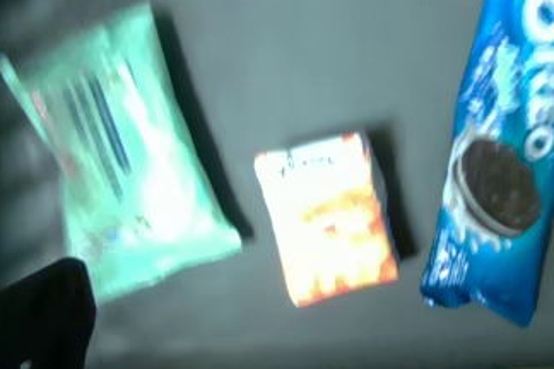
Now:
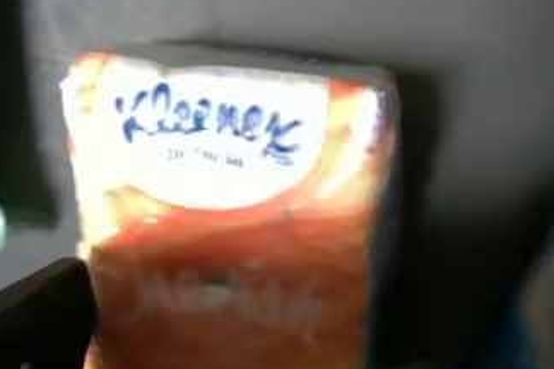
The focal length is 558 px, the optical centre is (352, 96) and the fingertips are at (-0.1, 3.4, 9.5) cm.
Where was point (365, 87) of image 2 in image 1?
[354, 134]
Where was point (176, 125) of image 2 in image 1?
[297, 166]
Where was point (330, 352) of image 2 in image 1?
[374, 231]
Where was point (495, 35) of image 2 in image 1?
[401, 105]
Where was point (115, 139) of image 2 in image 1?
[278, 183]
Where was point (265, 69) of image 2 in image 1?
[318, 144]
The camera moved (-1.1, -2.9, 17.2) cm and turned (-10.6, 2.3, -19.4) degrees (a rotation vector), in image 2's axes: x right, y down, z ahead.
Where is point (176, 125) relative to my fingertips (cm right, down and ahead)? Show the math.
Same point in image 1: (297, 166)
Lens distortion: small
With the camera's turn undone = (297, 166) rotated by (10.6, -2.3, 19.4) degrees = (272, 38)
Shift in x = 272 - 176 = 96 px
Pixels from centre = 272 - 352 = -80 px
Depth = (focal length * move right - pixels from centre * move ahead) / shift = (558 * (-1.1) - (-80) * 17.2) / 96 = (-613.8 - (-1376)) / 96 = 762.2 / 96 = 7.9 cm
Right of the camera = (x - centre x) * depth / focal length = (176 - 352) * 7.9 / 558 = -2.5 cm
Down from the camera = (y - centre y) * depth / focal length = (125 - 96) * 7.9 / 558 = 0.4 cm
From the fingertips = (right, down, depth) - fingertips = (-2.5, 0.4, 7.9) - (-0.1, 3.4, 9.5) = (-2.4, -3.0, -1.6) cm
Between the fingers? no
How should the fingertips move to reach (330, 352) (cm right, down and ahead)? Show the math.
Same point in image 1: (374, 231)
Lens distortion: small
With the camera's turn undone = (374, 231) rotated by (10.6, -2.3, 19.4) degrees = (324, 123)
Shift in y = 123 - 352 = -229 px
Pixels from centre = 123 - 96 = 27 px
Depth = (focal length * move down - pixels from centre * move ahead) / shift = (558 * (-2.9) - 27 * 17.2) / (-229) = (-1618.2 - 464.4) / (-229) = -2082.6 / (-229) = 9.1 cm
Right of the camera = (x - centre x) * depth / focal length = (330 - 352) * 9.1 / 558 = -0.4 cm
Down from the camera = (y - centre y) * depth / focal length = (352 - 96) * 9.1 / 558 = 4.2 cm
From the fingertips = (right, down, depth) - fingertips = (-0.4, 4.2, 9.1) - (-0.1, 3.4, 9.5) = (-0.3, 0.8, -0.4) cm
Between the fingers? yes
